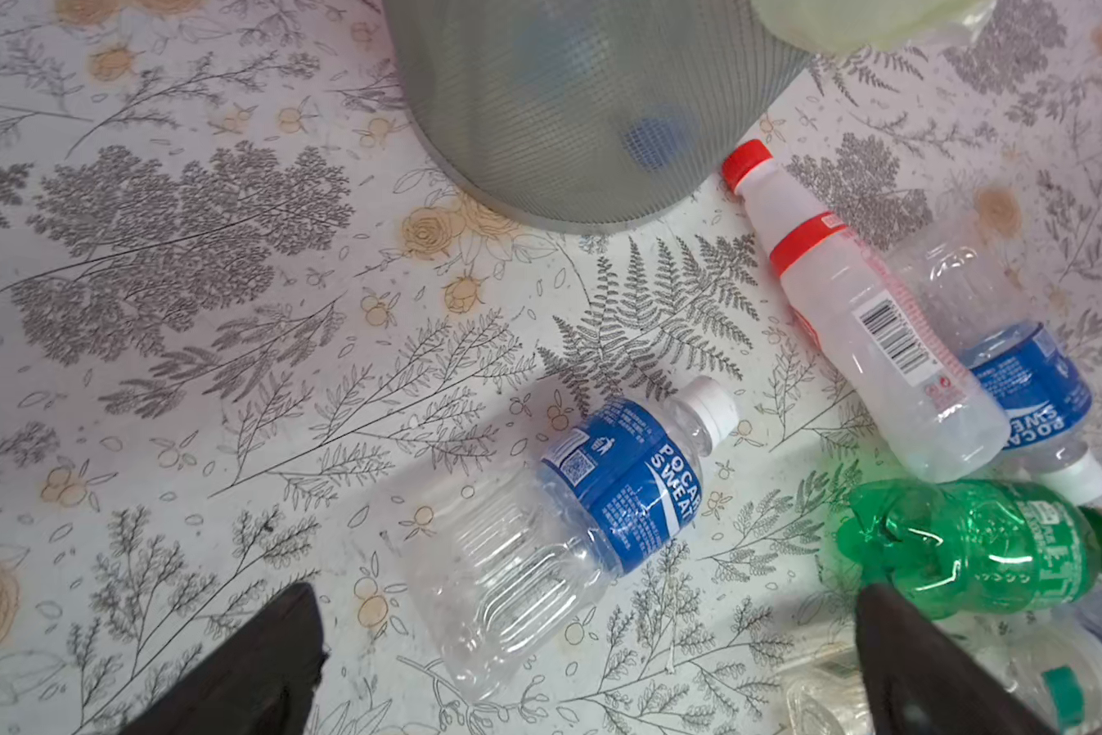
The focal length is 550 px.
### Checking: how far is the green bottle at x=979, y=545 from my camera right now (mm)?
261 mm

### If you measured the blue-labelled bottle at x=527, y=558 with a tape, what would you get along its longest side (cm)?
17.4 cm

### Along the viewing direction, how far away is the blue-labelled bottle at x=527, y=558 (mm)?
271 mm

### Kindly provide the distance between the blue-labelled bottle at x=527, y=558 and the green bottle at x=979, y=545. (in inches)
8.6 in

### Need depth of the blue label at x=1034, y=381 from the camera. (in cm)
29.3 cm

